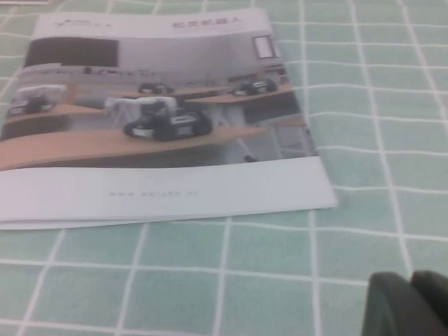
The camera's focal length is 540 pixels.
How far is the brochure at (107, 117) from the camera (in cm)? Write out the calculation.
Real size ≈ 21.3 cm
Opposite edges: (4, 122), (299, 108)
Apparent size = sqrt((299 - 4)^2 + (122 - 108)^2) = 295 px
Distance from the camera = focal length * real size / apparent size = 540 * 21.3 / 295 = 39.0 cm
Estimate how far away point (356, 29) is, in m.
0.496
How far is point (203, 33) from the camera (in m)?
0.499
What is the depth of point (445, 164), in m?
0.348
